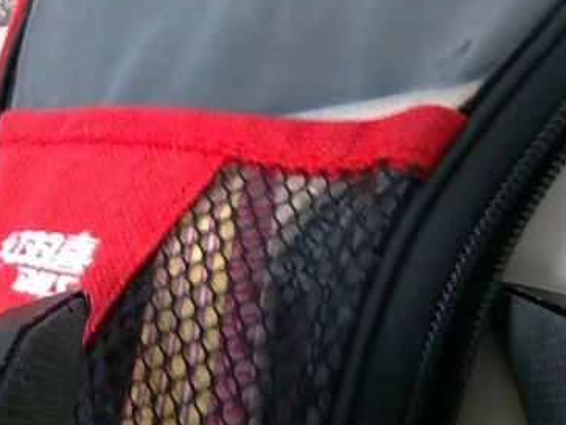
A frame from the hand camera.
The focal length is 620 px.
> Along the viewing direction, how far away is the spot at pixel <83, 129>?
14 cm
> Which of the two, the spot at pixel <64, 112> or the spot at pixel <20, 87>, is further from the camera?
the spot at pixel <20, 87>
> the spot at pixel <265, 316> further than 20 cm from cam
no
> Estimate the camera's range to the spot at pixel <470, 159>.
10 cm
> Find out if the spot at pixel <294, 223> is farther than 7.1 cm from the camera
yes
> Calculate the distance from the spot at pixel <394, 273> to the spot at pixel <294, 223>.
2 cm
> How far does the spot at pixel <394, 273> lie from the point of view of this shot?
9 cm
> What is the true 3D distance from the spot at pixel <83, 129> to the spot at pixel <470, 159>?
9 cm
